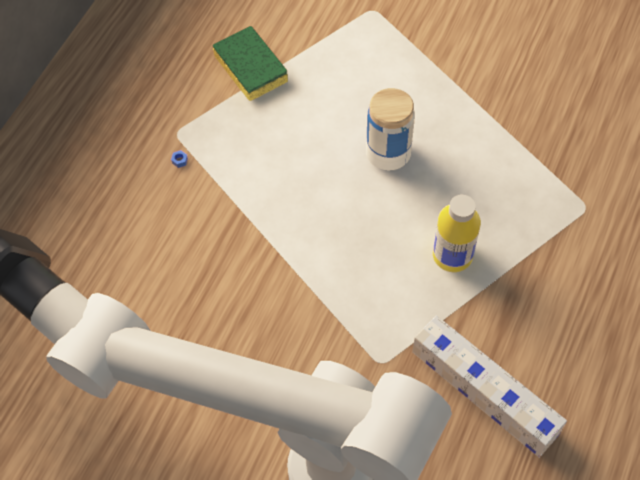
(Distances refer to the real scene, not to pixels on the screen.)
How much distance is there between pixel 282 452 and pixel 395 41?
2.053 feet

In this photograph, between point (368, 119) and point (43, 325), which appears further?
point (368, 119)

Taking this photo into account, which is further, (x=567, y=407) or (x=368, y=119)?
(x=368, y=119)

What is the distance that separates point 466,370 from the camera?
1217mm

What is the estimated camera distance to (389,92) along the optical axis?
1333 millimetres

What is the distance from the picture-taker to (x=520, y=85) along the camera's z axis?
147.4cm

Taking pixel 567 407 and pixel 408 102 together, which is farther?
pixel 408 102

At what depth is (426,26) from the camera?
1528 millimetres

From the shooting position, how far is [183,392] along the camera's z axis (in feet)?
3.39

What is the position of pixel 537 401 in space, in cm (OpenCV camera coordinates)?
(24.7, 18.3, 119.7)

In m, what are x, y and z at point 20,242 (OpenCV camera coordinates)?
(-0.319, 0.003, 1.121)

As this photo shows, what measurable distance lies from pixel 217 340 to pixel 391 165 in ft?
1.07

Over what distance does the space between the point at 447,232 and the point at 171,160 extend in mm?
395

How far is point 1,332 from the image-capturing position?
1.30m

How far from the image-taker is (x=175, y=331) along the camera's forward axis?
51.03 inches

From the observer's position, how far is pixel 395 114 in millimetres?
1316

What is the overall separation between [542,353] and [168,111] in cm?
60.3
